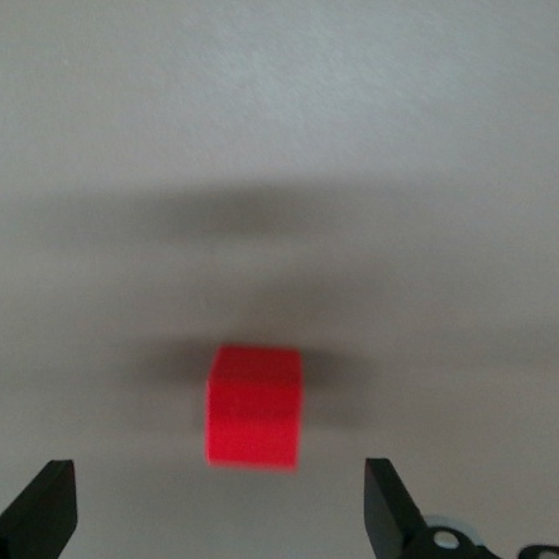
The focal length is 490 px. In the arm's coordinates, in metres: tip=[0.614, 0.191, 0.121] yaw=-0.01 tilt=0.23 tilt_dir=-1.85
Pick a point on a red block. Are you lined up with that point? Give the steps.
Red block: at (254, 393)
Going straight down, the gripper lands at: (248, 319)
Offset right in the image ≈ 0.006 m
Offset up in the image ≈ -0.020 m
Image right, in the arm's axes = (cos(yaw), sin(yaw)) = (cos(-0.01), sin(-0.01)) = (1.000, -0.010)
Image up, in the arm's axes = (-sin(yaw), cos(yaw)) = (0.010, 1.000)
Move = offset right × image right + offset up × image up = 0.006 × (1.000, -0.010) + (-0.020) × (0.010, 1.000) = (0.006, -0.020) m
Goal = tip + move = (0.614, 0.191) + (0.006, -0.020) = (0.620, 0.171) m
Length of the move = √(0.006² + (-0.020)²) = 0.021 m
Lined up (within 0.02 m)? 0.021 ≥ 0.02, so no
